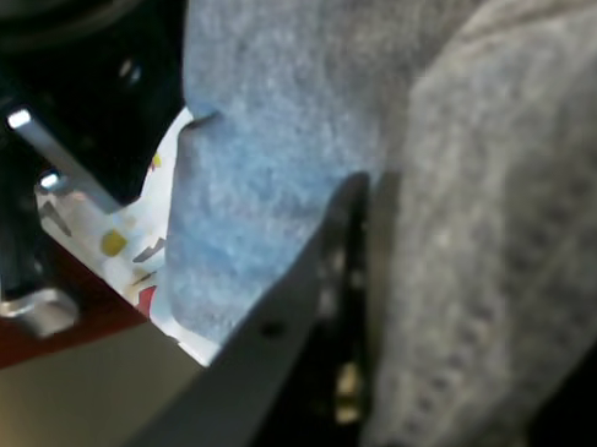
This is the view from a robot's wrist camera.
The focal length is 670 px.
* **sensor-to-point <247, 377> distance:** 8 centimetres
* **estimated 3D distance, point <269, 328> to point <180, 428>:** 2 centimetres
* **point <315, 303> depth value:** 9 centimetres
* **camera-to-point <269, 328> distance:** 9 centimetres
